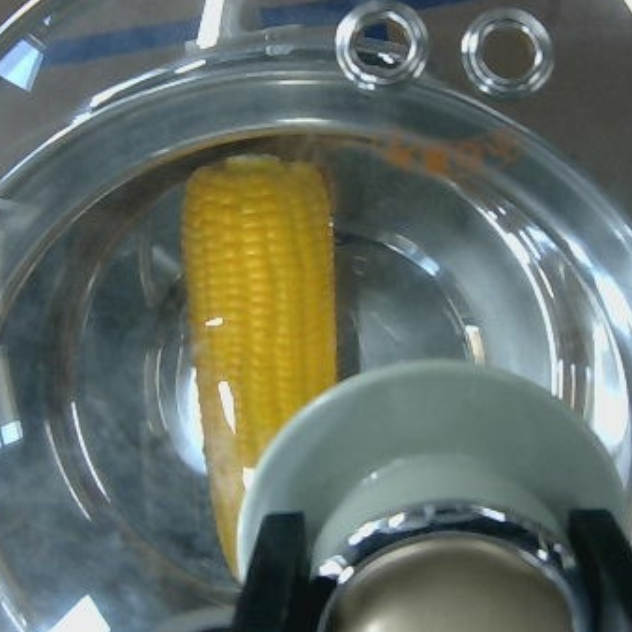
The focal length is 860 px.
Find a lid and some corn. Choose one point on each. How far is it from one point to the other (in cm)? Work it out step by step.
Lid: pixel (498, 118), depth ~ 25.2 cm
Corn: pixel (257, 210), depth ~ 27.8 cm
Gap in the image plane ~ 7.8 cm
Depth gap = 27.8 - 25.2 = 2.6 cm
Distance = sqrt(gap in the image plane**2 + depth gap**2) = sqrt(7.8**2 + 2.6**2) = 8.2 cm
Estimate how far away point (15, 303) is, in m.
0.22
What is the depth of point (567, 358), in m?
0.29
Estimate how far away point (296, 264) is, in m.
0.28
